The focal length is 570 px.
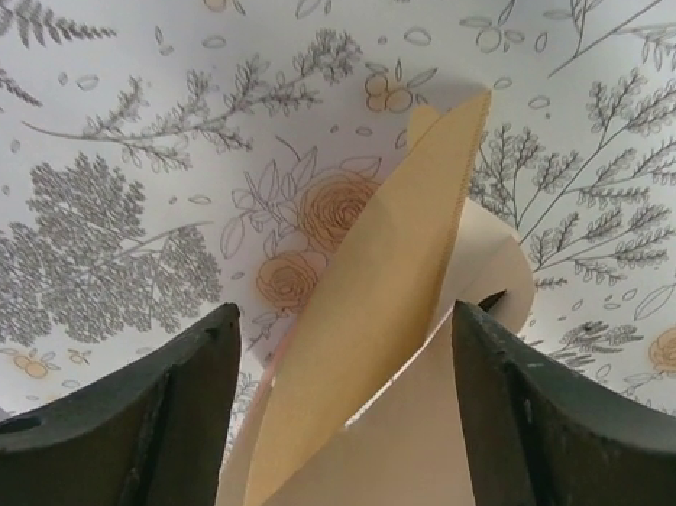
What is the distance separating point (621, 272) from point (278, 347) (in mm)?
152

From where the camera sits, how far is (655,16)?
0.182m

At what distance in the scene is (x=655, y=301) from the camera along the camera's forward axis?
235mm

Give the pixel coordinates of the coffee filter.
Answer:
(385, 258)

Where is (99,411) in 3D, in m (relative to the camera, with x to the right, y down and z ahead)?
(-0.033, 0.022, 0.080)

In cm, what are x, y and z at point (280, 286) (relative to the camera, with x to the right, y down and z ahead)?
(-2.5, 1.5, 24.8)

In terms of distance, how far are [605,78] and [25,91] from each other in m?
0.212

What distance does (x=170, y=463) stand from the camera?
0.301 ft

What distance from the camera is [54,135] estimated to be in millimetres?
222

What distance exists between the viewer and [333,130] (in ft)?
0.693

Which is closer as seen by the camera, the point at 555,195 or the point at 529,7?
the point at 529,7

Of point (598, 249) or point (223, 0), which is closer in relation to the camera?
point (223, 0)

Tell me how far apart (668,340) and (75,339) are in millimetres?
271

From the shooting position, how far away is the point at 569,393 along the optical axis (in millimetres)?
86

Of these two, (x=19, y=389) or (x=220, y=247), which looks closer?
(x=220, y=247)

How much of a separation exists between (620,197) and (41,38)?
223mm

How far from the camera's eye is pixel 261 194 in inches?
8.92

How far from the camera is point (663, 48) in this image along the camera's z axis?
187 millimetres
